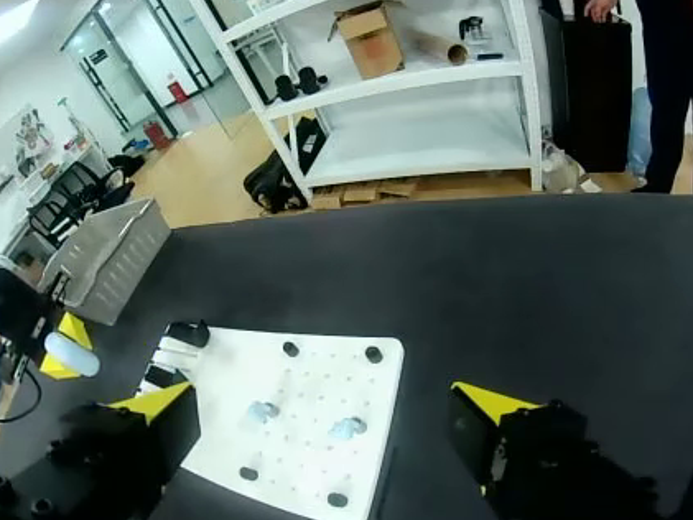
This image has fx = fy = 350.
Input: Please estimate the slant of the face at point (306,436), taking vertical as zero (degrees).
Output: 90
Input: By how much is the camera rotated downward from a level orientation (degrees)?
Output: 43
